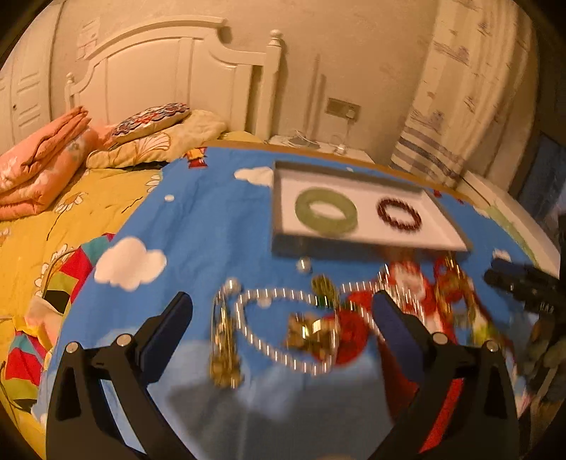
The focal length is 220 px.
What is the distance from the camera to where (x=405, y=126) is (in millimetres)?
782

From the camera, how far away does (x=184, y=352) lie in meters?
0.13

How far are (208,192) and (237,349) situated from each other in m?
0.21

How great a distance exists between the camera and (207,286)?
0.17 m

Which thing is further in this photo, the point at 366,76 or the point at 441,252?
the point at 366,76

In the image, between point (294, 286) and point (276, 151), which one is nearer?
point (294, 286)

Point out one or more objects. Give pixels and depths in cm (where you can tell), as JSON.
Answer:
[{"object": "pearl necklace", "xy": [269, 333]}, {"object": "shallow white tray", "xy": [442, 226], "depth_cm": 29.7}, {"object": "green jade bangle", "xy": [325, 211]}, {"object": "dark red bead bracelet", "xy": [399, 214]}]

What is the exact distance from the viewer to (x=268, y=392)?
116 millimetres

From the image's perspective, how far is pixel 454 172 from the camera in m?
0.56

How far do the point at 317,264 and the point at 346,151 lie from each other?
96.7cm

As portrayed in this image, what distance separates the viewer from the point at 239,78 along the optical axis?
2.757 ft

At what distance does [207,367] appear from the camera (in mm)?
122

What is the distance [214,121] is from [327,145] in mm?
569

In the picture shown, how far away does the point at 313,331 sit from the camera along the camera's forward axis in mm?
149

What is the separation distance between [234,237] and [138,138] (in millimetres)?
783

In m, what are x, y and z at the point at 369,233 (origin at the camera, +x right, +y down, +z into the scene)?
(0.110, 0.000, 0.261)

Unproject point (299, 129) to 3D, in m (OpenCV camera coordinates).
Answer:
(0.090, -0.539, 1.048)

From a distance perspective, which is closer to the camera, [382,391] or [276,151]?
[382,391]
